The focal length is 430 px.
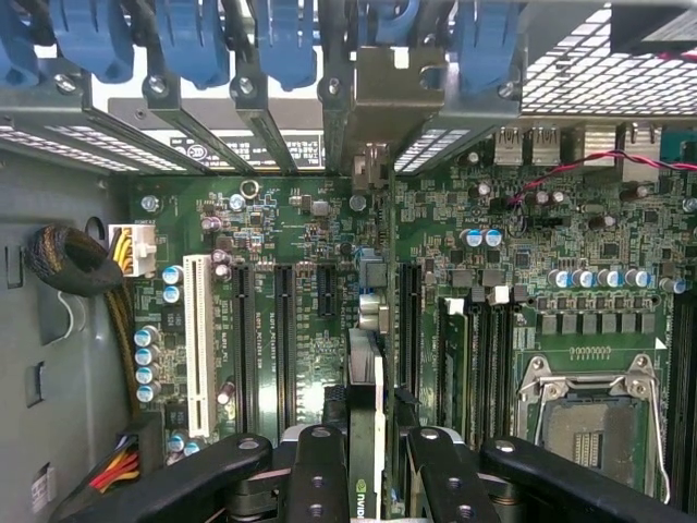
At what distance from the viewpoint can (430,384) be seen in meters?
0.22

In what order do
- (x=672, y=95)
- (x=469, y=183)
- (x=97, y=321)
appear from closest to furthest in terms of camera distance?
(x=672, y=95)
(x=97, y=321)
(x=469, y=183)

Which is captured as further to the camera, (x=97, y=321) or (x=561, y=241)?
(x=561, y=241)

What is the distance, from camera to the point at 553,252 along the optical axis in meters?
0.22

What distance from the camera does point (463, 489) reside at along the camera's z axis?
8.1 cm

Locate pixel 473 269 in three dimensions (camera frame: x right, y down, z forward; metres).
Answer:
(0.063, 0.002, 0.214)

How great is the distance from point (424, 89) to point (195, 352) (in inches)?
6.22

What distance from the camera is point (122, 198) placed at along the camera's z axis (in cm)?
20.5

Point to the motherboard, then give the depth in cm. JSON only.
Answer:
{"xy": [284, 218], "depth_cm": 20.9}

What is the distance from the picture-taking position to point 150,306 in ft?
0.68

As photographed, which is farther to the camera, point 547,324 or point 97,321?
point 547,324

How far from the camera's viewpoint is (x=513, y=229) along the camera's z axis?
21.4 centimetres

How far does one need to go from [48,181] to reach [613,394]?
27.6 cm

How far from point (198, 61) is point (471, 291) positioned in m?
0.15

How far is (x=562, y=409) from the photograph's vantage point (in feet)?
0.72

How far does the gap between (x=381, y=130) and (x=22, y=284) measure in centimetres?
13.1

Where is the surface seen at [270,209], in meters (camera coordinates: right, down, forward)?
(-0.037, -0.028, 0.209)

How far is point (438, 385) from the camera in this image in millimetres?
217
